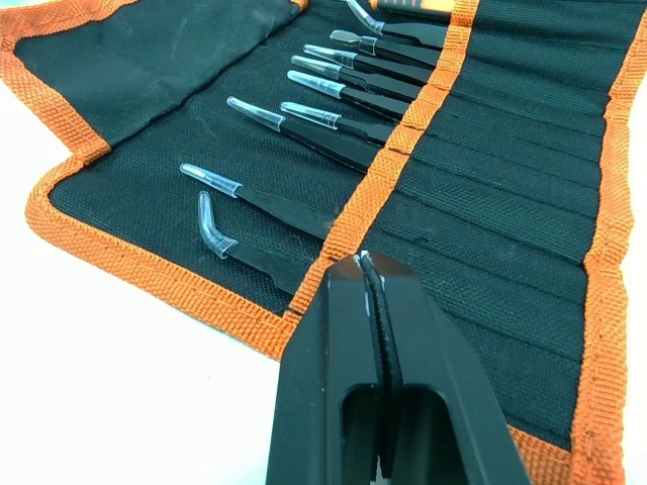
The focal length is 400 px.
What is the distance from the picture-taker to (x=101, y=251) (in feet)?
0.366

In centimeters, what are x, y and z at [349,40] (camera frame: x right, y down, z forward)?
(1.2, -8.9, 17.9)

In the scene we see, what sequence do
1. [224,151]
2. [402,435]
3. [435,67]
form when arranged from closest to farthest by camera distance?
[402,435]
[224,151]
[435,67]

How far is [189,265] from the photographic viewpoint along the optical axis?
4.28 inches

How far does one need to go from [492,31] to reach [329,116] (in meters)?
0.085

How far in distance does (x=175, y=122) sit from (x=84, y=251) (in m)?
0.059

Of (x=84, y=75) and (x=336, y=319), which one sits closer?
(x=336, y=319)

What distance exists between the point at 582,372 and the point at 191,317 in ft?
0.315

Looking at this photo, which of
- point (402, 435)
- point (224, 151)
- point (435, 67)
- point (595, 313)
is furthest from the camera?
point (435, 67)

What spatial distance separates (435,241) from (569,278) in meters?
0.037

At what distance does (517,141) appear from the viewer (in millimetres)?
141

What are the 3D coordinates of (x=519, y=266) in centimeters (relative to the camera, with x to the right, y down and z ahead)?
(5.5, 0.8, 11.0)

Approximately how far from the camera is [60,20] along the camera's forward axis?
147mm

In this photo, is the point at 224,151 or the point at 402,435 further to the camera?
the point at 224,151

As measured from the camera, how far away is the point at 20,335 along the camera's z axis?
0.096m

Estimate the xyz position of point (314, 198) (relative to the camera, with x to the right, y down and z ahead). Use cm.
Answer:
(-0.3, -1.3, 12.6)

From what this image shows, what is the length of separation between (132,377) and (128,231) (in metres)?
0.042

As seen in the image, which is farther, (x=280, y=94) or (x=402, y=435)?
(x=280, y=94)

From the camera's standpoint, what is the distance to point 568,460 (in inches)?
3.17

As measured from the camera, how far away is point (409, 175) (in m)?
0.130

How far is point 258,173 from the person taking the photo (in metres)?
0.132

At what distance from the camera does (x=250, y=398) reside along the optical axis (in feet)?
0.295
